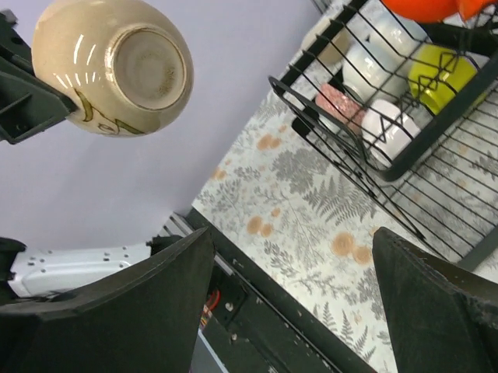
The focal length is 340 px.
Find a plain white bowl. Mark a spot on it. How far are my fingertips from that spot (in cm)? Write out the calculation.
Where the fingertips would meet: pixel (292, 231), depth ≈ 14.9 cm
Plain white bowl: pixel (369, 65), depth ≈ 52.1 cm
Ahead = object depth - fingertip depth = 52.1 - 14.9 = 37.2 cm
Right of the fingertips ≈ 11.8 cm
Down from the fingertips ≈ -21.2 cm
Total distance = sqrt(ahead^2 + right^2 + down^2) = sqrt(37.2^2 + 11.8^2 + (-21.2)^2) = 44.4 cm
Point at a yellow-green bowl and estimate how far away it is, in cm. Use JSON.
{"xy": [436, 81], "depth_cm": 44.3}
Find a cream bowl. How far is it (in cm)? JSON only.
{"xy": [110, 54], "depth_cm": 22.6}
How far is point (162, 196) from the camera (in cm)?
87.1
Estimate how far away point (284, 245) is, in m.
0.60
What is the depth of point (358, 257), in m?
0.50
